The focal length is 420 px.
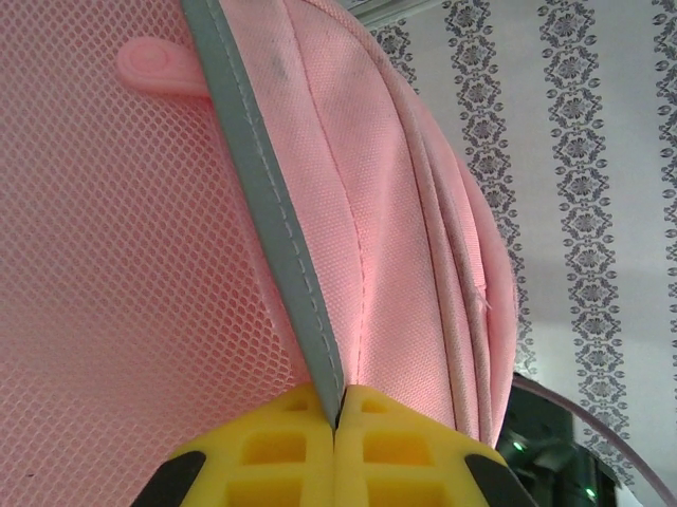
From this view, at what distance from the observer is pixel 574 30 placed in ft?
1.970

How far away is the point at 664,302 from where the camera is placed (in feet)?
2.101

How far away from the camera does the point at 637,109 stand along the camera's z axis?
1.937 ft

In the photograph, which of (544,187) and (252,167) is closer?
(252,167)

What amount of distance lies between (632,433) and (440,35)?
0.760 metres

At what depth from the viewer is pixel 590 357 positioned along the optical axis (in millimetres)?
713

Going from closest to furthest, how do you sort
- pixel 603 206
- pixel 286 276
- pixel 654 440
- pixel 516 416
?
pixel 286 276 < pixel 516 416 < pixel 603 206 < pixel 654 440

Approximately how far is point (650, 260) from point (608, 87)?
270 mm

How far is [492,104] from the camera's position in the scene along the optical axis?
68.0cm

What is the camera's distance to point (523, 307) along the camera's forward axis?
746mm

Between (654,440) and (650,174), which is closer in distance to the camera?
(650,174)

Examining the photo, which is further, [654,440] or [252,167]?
[654,440]

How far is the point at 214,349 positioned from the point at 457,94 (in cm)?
71.1

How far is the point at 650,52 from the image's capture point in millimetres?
567

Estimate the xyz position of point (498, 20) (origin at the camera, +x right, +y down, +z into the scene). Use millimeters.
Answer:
(261, -370, 643)

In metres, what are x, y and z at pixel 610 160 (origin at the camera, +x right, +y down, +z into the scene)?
(0.423, -0.147, 0.623)

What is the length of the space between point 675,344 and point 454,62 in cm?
57.5

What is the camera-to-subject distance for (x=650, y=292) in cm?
64.6

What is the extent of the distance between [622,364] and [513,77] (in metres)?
0.510

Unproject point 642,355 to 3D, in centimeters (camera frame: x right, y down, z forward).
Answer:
(51.1, 16.2, 67.6)

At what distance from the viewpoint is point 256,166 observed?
0.282 feet

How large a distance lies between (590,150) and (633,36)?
0.156 metres

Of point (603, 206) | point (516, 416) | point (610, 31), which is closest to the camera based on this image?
point (516, 416)
